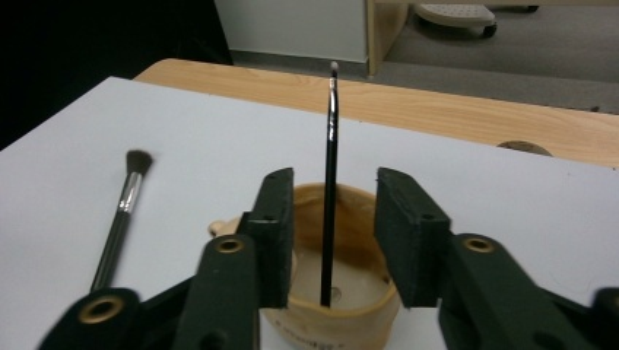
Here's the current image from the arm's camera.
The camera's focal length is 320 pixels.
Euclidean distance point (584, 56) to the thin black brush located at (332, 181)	1700 mm
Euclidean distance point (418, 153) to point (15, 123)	1260 mm
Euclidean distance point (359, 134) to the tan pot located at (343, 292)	159 mm
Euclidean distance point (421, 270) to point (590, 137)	313 mm
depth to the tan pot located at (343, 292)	195 mm
